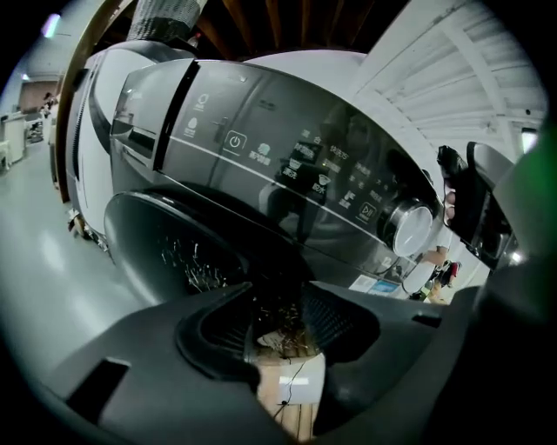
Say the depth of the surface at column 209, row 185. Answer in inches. 4.6
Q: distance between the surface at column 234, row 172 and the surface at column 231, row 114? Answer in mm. 53
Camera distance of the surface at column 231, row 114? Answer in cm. 9.3
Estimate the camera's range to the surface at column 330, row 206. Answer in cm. 11.4
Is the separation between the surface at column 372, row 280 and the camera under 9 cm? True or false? false
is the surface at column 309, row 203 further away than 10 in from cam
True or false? false
